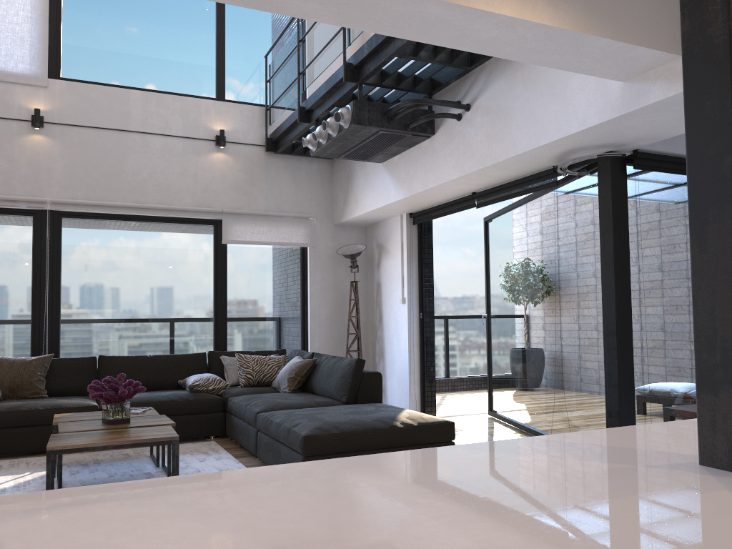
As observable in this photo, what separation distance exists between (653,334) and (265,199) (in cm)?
416

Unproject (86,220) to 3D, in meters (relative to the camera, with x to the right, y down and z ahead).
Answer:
(-2.71, -0.62, 6.15)

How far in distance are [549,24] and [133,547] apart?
2635mm

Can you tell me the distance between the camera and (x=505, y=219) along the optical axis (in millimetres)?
6062

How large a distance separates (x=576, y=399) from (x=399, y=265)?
245 centimetres

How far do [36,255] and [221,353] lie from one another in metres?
1.94

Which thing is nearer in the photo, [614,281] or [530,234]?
[614,281]

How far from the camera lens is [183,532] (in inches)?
31.9

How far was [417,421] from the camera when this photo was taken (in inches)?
152

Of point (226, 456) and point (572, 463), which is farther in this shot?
point (226, 456)

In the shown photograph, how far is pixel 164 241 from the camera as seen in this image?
21.1 ft

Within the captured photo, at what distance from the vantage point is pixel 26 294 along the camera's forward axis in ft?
19.3

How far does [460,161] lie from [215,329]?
10.5 ft

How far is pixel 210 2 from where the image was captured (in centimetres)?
676

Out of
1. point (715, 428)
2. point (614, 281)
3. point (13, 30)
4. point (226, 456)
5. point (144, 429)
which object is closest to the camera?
point (715, 428)

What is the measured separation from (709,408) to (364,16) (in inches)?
81.8

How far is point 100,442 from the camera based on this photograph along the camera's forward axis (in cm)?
332

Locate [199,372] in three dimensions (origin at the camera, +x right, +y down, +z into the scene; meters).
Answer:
(-1.56, 0.83, 5.91)

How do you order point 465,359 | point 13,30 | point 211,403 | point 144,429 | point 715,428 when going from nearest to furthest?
point 715,428 → point 144,429 → point 211,403 → point 13,30 → point 465,359

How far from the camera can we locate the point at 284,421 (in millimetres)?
3958

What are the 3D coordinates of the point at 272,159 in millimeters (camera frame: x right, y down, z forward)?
(-1013, -1360, 6884)

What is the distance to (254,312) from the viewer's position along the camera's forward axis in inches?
267

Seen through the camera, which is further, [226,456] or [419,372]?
[419,372]
